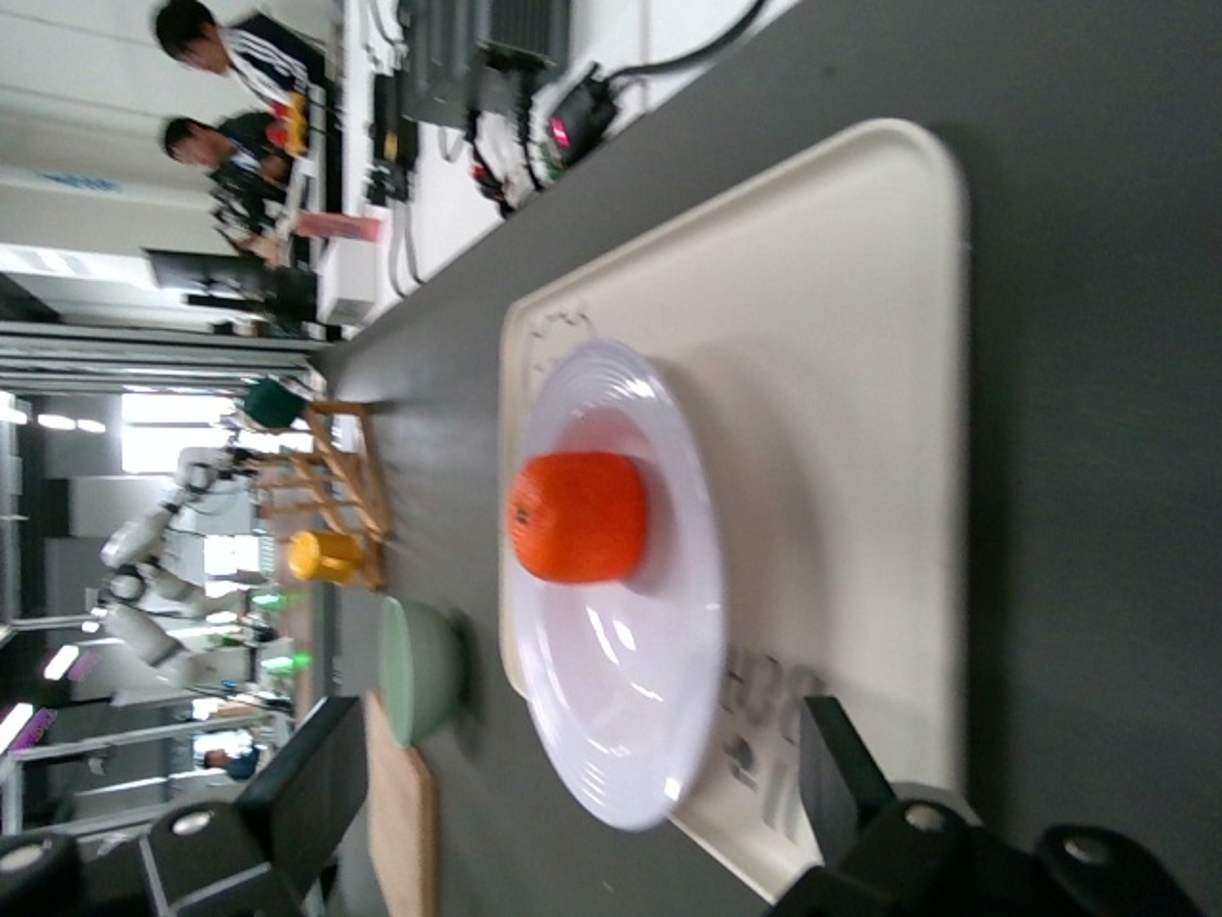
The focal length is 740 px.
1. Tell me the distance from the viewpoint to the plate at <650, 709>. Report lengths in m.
0.358
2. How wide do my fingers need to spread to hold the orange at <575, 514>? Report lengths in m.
0.069
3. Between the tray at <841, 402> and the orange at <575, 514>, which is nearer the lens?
tray
